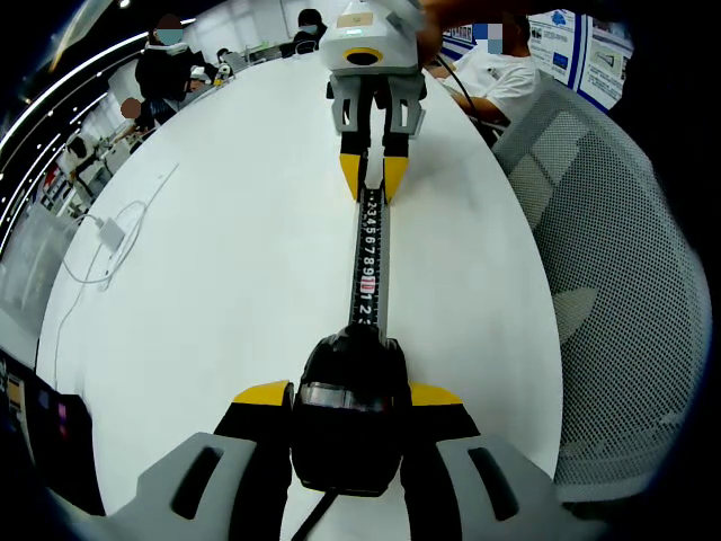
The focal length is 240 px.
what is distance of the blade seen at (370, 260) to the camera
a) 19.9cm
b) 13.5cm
a)
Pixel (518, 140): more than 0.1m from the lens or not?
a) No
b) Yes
b)
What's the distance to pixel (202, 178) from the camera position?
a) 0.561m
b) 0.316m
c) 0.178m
b)
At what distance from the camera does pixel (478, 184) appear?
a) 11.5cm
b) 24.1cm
b)
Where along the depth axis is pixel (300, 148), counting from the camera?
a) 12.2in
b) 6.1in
a)
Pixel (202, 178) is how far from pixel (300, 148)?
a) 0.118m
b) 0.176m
b)
